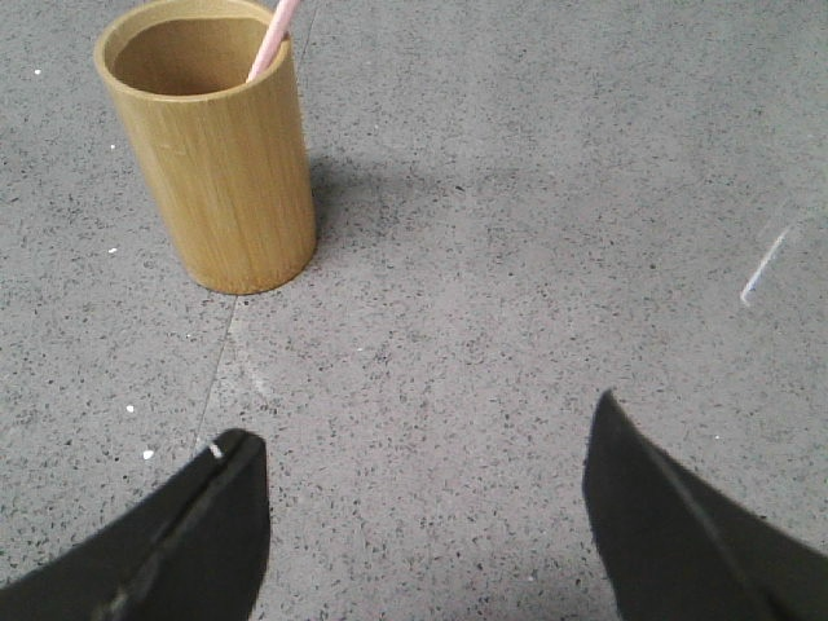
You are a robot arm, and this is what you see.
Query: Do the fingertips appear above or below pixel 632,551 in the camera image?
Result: above
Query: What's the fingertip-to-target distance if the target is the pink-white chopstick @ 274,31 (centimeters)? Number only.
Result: 22.1
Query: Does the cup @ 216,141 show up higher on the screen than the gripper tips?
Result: yes
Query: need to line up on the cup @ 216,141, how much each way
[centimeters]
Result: 8.6 to the left, 3.7 up
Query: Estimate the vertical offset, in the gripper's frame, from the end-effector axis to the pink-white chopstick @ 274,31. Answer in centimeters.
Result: 8.0 up
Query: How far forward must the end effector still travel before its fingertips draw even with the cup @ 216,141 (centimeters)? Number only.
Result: 17.6
